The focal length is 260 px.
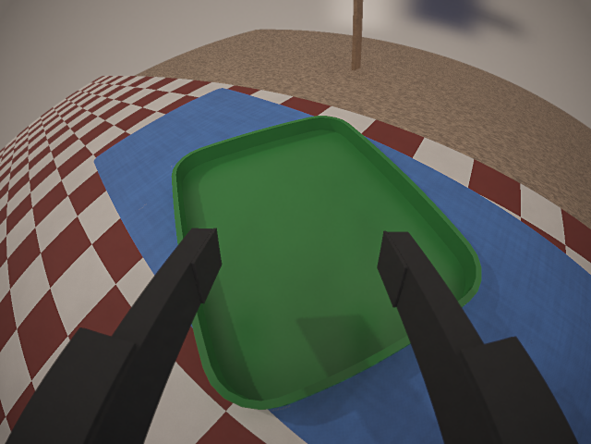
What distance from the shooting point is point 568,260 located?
13.5 centimetres

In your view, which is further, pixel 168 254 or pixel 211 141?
pixel 211 141

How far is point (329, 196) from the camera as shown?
0.190 meters

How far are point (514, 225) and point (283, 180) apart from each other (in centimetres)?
20.0

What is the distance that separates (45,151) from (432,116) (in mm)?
2126

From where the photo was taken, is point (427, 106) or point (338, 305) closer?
point (338, 305)

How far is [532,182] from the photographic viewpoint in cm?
118.1

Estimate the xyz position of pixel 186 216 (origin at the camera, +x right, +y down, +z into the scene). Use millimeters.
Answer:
(-82, -4, 185)

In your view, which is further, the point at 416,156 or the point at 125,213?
the point at 416,156

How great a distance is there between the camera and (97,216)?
19.8 cm

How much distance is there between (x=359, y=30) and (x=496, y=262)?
271.7 centimetres

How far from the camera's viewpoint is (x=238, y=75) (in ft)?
7.866

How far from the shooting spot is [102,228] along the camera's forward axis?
187 mm

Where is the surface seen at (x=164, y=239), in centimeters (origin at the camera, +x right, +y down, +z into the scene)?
(-9.7, 1.3, 17.6)

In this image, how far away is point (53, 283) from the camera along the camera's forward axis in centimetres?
15.1

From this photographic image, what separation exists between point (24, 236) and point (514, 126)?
2858 mm

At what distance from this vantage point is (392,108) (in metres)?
1.728
